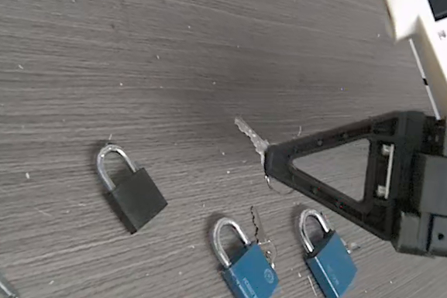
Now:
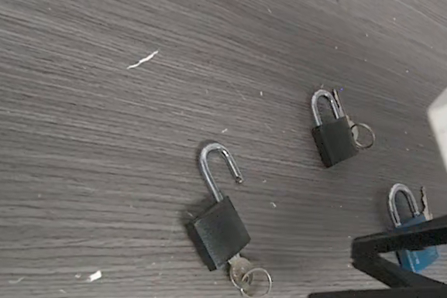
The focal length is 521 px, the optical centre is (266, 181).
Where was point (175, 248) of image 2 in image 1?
out of view
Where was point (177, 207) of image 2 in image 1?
out of view
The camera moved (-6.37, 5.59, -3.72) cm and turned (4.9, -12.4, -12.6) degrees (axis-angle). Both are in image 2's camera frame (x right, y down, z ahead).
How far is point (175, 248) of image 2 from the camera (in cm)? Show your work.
In image 1: out of view, so can't triangulate
Depth ≈ 28.1 cm
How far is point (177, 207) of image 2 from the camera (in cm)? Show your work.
In image 1: out of view, so can't triangulate
Depth ≈ 28.8 cm
